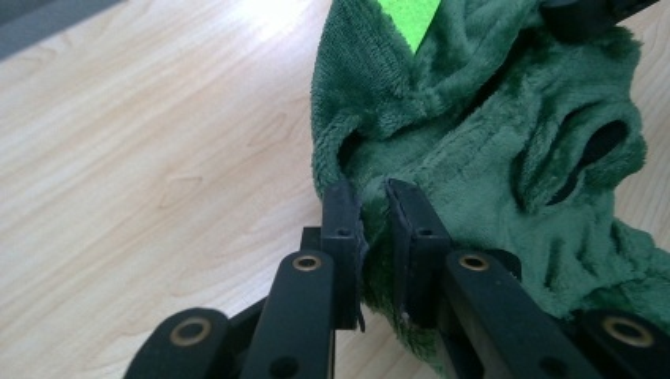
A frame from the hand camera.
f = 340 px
Where along the depth axis is point (266, 327), counting from the camera? Round it. Use a full sentence. Answer: The estimated depth of point (266, 327) from the camera is 0.06 m.
Point (484, 243) closer than 0.043 m to the lens? Answer: No
What's the depth of point (8, 150) in this frame? Round it. Use a full sentence. Answer: The distance between the lens and point (8, 150) is 0.23 m.
Tell me the distance from the camera to point (131, 68). Round it. Use a full sentence. Answer: The camera is separated from point (131, 68) by 0.26 m.
Distance from point (131, 68) to point (421, 146)? Round it. Use a full sentence. Answer: A string stretched from point (421, 146) to point (131, 68) would measure 0.25 m.
how far point (484, 243) from point (267, 103)
Round it. Use a full sentence. Answer: The direct distance between point (484, 243) and point (267, 103) works out to 0.19 m.
